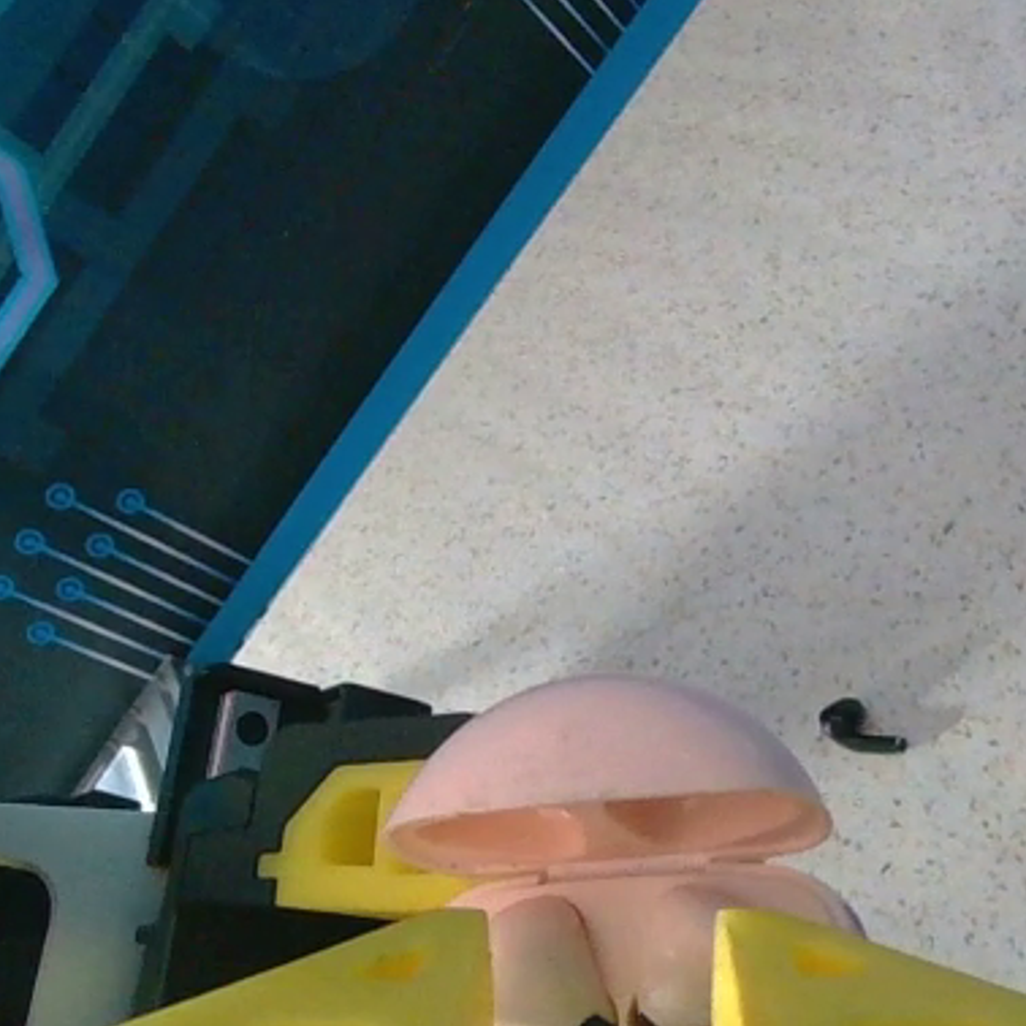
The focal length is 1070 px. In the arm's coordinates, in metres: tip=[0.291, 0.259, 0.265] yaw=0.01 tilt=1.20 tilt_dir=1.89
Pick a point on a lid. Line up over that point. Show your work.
Lid: at (590, 769)
Where the gripper would land: (684, 988)
Error right in the image: about -0.001 m
Error up in the image: about 0.018 m
Image right, in the arm's axes = (cos(yaw), sin(yaw)) = (cos(0.01), sin(0.01)) = (1.000, 0.010)
Image up, in the arm's axes = (-sin(yaw), cos(yaw)) = (-0.010, 1.000)
Move = error right * image right + error up * image up = -0.001 * (1.000, 0.010) + 0.018 * (-0.010, 1.000) = (-0.001, 0.018) m
Target = tip + move = (0.291, 0.259) + (-0.001, 0.018) = (0.290, 0.277) m
Distance to move = sqrt((-0.001)^2 + 0.018^2) = 0.018 m
Already lined up (within 0.02 m)? 0.018 < 0.02, so yes
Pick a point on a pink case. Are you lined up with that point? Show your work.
Pink case: at (631, 804)
Where the gripper would land: (684, 988)
Error right in the image: about -0.001 m
Error up in the image: about 0.017 m
Image right, in the arm's axes = (cos(yaw), sin(yaw)) = (cos(0.01), sin(0.01)) = (1.000, 0.010)
Image up, in the arm's axes = (-sin(yaw), cos(yaw)) = (-0.010, 1.000)
Move = error right * image right + error up * image up = -0.001 * (1.000, 0.010) + 0.017 * (-0.010, 1.000) = (-0.001, 0.017) m
Target = tip + move = (0.291, 0.259) + (-0.001, 0.017) = (0.290, 0.276) m
Distance to move = sqrt((-0.001)^2 + 0.017^2) = 0.017 m
Lined up (within 0.02 m)? 0.017 < 0.02, so yes
